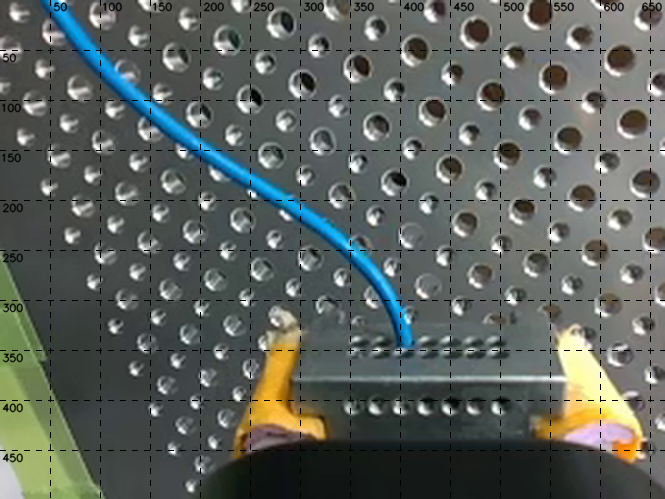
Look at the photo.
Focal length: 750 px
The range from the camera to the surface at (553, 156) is two hundred forty-one millimetres.
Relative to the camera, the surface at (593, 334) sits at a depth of two hundred sixty-one millimetres.
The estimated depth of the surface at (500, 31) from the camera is two hundred thirty-one millimetres.
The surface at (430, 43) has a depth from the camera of two hundred thirty-nine millimetres.
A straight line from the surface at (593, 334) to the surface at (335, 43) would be one hundred thirty-five millimetres long.
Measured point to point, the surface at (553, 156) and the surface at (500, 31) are forty-three millimetres apart.
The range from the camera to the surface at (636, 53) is two hundred twenty-two millimetres.
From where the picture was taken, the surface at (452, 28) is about two hundred thirty-five millimetres away.
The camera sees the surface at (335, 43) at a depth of two hundred forty-eight millimetres.
